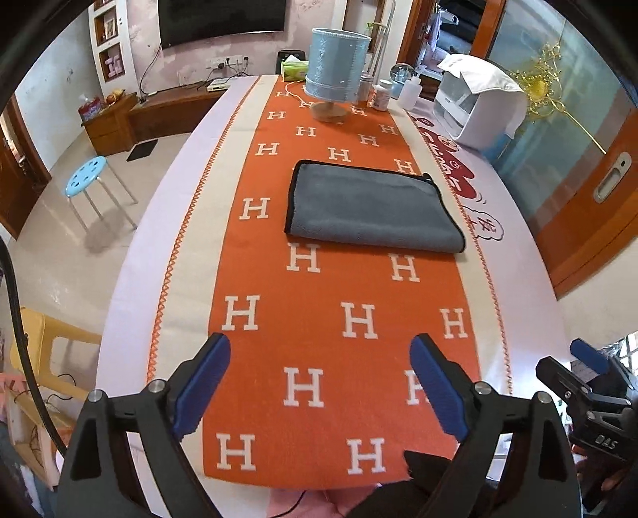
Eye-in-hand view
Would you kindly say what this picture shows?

It shows black grippers with blue pads in front of an indoor table that has a grey cloth on a patterned runner.

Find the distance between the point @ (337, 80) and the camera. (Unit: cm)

Approx. 42.9 cm.

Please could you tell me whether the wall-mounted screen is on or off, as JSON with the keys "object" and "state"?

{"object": "wall-mounted screen", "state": "off"}

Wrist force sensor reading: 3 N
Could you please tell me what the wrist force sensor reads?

The wrist force sensor reads 3 N.

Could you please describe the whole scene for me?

A table covered with a patterned orange and cream runner fills the middle of the view, with a folded grey cloth lying on it and several containers at the far end. Black gripper arms with blue pads reach in from the bottom of the photo. Behind the table are a blue-topped stool, a wooden cabinet, a wall-mounted screen and a wood-framed glass door.

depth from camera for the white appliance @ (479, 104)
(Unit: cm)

Approx. 45.4 cm.

